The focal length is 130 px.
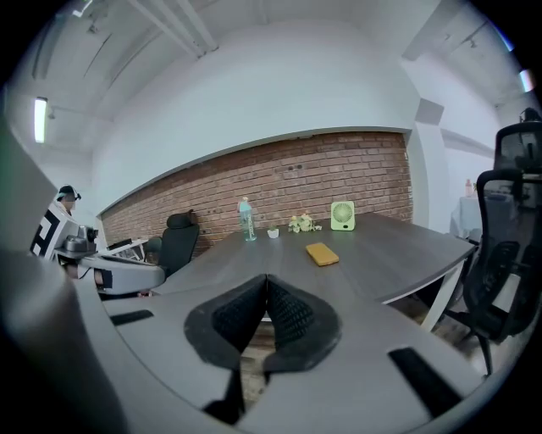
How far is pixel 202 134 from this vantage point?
90.0 cm

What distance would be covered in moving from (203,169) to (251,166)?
47.2cm

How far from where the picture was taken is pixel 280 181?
100.3 cm

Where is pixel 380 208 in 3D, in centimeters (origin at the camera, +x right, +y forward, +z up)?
(95.2, 89.5, 4.7)

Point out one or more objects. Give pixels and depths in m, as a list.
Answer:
- calculator (321, 253): 0.448 m

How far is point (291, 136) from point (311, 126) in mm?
156

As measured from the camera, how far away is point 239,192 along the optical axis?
1.070 meters

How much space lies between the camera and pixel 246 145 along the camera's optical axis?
2.975 ft

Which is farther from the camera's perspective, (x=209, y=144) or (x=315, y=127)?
(x=209, y=144)

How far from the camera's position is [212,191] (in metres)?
1.107

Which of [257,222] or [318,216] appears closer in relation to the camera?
[318,216]

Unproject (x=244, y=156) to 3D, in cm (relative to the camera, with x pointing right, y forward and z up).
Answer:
(-21.5, 101.7, 48.4)

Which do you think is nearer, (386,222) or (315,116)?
(386,222)

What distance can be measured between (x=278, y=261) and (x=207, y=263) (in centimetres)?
33.4

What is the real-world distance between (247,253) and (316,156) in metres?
0.869

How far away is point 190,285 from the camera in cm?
37.7

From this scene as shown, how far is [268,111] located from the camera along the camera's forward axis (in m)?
0.800

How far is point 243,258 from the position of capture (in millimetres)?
549
